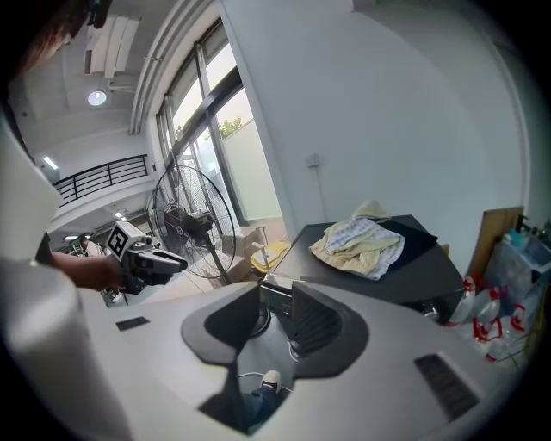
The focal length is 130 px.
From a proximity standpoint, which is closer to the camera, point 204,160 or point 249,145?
point 249,145

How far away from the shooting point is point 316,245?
0.517m

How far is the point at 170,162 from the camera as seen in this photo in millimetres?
2676

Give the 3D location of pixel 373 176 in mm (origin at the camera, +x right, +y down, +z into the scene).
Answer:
(628, -274, 697)

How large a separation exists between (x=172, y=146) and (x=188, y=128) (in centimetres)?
107.9

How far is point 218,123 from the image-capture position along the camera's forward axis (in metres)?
1.613

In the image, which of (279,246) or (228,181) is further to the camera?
(228,181)

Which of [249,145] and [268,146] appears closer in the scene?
[268,146]

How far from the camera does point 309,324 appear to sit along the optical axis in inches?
3.14

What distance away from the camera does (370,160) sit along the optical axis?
2.206 ft

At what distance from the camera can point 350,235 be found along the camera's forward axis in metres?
0.416

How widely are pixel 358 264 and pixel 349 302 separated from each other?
1.050 feet

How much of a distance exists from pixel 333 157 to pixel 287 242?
2.885ft

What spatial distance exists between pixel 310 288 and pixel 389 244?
0.433 meters

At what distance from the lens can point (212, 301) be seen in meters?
0.062

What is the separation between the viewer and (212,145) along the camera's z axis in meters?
1.793

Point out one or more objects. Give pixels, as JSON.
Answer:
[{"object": "machine", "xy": [405, 274]}]

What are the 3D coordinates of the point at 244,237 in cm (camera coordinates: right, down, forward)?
(-34.1, 20.8, 141.5)
